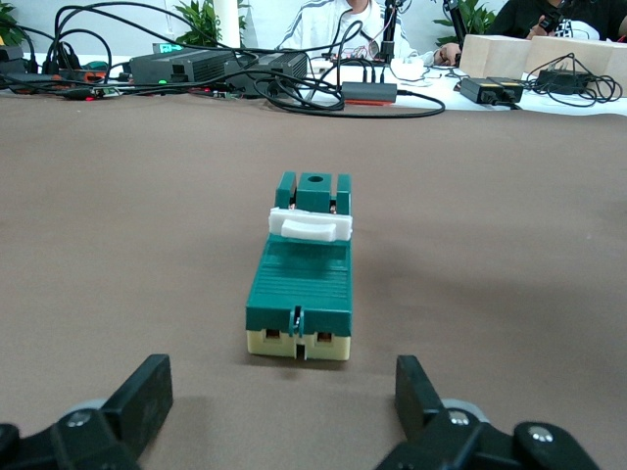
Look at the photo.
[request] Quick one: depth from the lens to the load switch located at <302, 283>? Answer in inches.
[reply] About 6.5 inches.
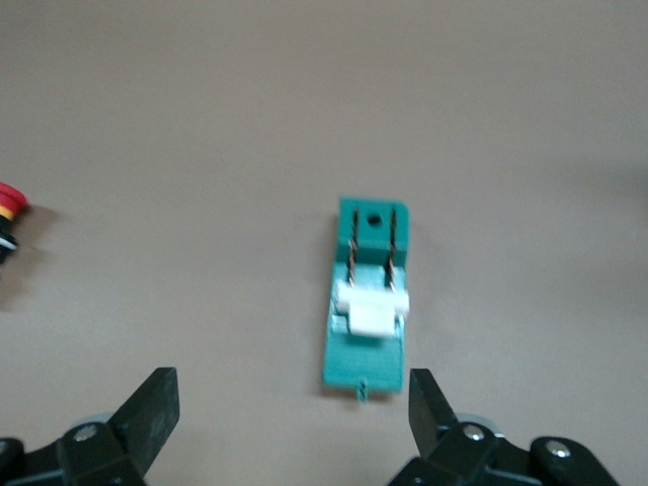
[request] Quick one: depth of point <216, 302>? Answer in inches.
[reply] About 10.0 inches.
